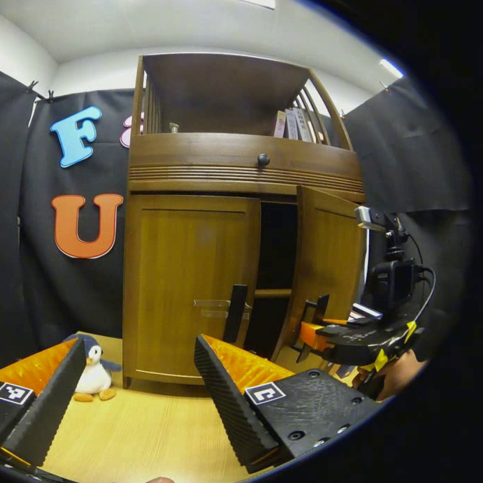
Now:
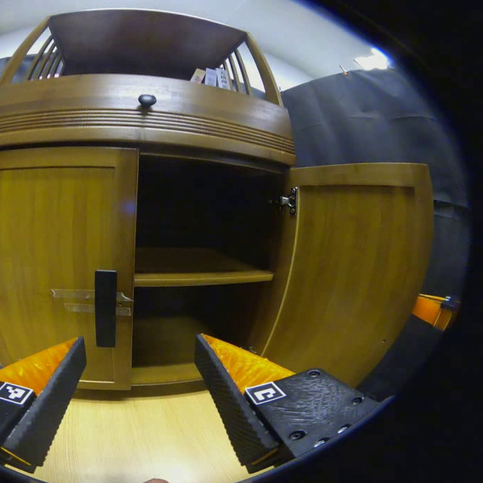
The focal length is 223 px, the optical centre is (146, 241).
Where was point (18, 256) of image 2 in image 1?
[171, 274]
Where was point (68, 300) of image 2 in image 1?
[205, 308]
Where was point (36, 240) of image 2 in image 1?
[187, 263]
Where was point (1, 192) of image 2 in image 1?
[159, 227]
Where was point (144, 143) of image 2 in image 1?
[263, 194]
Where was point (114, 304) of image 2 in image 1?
[242, 310]
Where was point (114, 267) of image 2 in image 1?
[245, 283]
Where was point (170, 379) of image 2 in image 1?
hidden
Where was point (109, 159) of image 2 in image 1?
[241, 206]
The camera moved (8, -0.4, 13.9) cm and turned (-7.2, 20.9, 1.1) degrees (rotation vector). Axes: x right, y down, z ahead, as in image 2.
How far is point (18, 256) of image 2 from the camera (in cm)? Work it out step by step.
Match in image 1: (171, 274)
Lens distortion: too large to triangulate
Depth by eye ≈ 29.4 cm
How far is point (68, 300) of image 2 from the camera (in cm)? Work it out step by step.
Match in image 1: (205, 308)
Lens distortion: too large to triangulate
Depth by eye ≈ 32.3 cm
